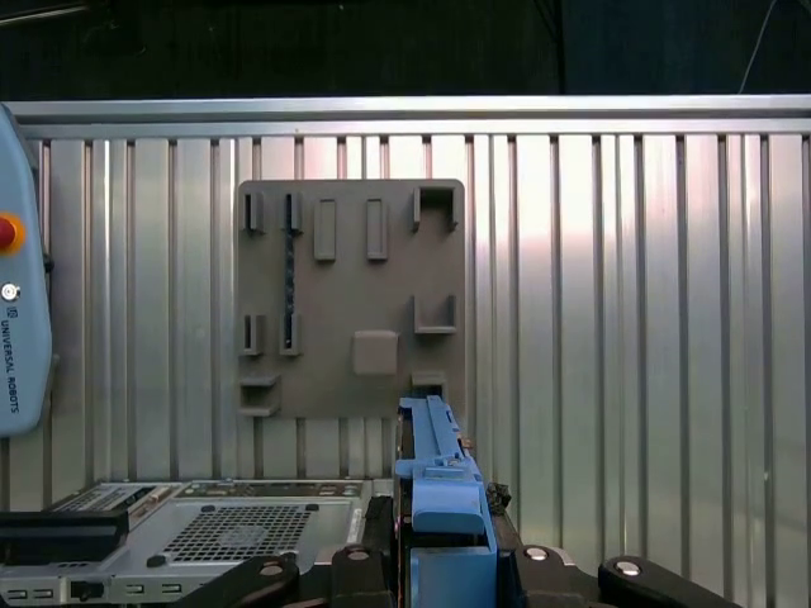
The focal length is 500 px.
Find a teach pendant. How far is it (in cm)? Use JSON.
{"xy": [19, 329], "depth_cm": 42.3}
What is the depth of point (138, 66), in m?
1.261
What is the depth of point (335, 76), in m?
1.265
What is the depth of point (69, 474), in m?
0.460
